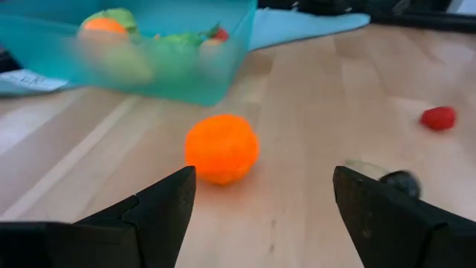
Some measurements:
[request] Are your fingers closer to the red strawberry at (439, 117) or the orange toy pumpkin at (222, 146)?
(A) the red strawberry
(B) the orange toy pumpkin
[reply] (B) the orange toy pumpkin
